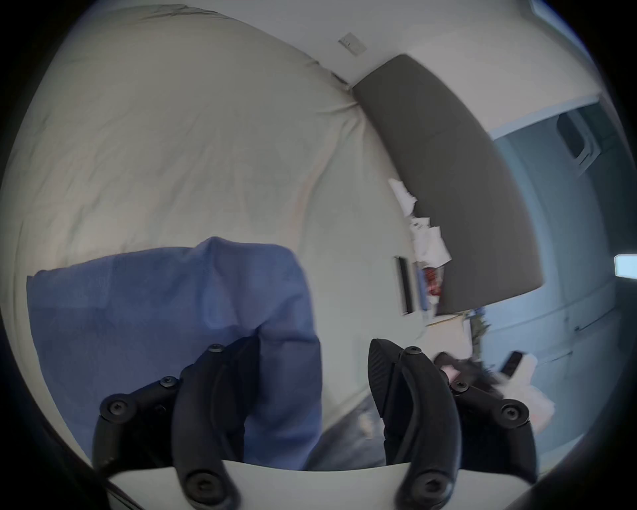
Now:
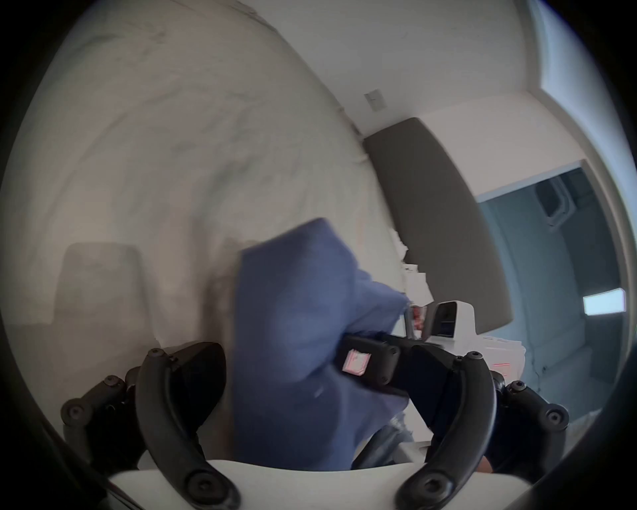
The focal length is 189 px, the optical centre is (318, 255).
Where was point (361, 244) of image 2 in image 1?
[296, 216]
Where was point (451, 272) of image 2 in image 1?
[469, 224]
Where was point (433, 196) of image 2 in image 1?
[437, 136]
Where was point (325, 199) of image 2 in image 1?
[215, 181]
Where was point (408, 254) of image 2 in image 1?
[417, 206]
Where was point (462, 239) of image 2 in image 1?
[478, 184]
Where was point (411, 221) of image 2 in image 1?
[416, 167]
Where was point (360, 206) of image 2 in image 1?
[312, 165]
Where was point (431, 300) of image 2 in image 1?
[448, 258]
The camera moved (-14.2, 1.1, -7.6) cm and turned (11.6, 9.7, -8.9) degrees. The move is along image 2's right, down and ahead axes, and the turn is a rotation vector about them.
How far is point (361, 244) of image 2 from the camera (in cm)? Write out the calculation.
Match in image 1: (296, 216)
Lens distortion: small
With the camera's turn undone = (296, 216) rotated by (-11.6, -9.7, 8.9) degrees = (267, 249)
Shift in x = 267 − 361 = -94 px
Pixels from centre = 267 − 318 = -51 px
Depth = (focal length × move right − pixels from centre × move ahead) / shift = (189 × (-14.2) − (-51) × (-7.6)) / (-94) = (-2683.8 − 387.6) / (-94) = -3071.4 / (-94) = 32.7 cm
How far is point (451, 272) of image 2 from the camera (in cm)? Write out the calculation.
Match in image 1: (469, 224)
Lens distortion: too large to triangulate
Estimated depth ≈ 74.5 cm
